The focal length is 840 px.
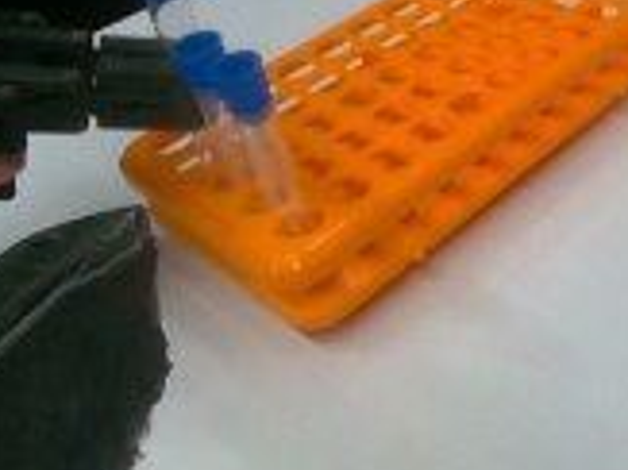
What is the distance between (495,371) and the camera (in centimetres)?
29.2

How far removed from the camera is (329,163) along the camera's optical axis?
330 mm

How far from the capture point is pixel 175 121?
0.304 m

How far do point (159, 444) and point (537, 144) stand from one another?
18.9 cm

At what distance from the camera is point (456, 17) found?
394 millimetres

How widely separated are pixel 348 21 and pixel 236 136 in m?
0.139

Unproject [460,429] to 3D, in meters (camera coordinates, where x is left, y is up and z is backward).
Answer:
(-0.049, -0.065, -0.278)

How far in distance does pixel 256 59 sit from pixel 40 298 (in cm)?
19.1

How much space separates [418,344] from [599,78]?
6.26 inches

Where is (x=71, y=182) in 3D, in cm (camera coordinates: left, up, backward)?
(11.9, 2.7, -45.4)

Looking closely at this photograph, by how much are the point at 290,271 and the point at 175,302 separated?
0.279 ft

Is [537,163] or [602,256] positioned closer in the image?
[602,256]

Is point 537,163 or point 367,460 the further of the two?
point 537,163

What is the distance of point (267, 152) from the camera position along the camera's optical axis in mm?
277

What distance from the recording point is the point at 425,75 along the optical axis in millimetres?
360

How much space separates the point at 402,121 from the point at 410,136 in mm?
11

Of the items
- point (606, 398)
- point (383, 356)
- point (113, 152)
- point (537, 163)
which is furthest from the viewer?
point (113, 152)

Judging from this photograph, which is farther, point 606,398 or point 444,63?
point 444,63

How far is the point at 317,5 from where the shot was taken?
551 mm

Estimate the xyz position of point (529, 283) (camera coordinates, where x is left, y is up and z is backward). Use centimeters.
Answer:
(-8.4, -1.9, -31.8)

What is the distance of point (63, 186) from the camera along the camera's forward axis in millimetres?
454

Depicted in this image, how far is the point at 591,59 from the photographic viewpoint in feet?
1.141

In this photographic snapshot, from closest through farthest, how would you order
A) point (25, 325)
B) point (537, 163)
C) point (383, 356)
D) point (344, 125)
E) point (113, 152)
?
point (25, 325) < point (383, 356) < point (344, 125) < point (537, 163) < point (113, 152)
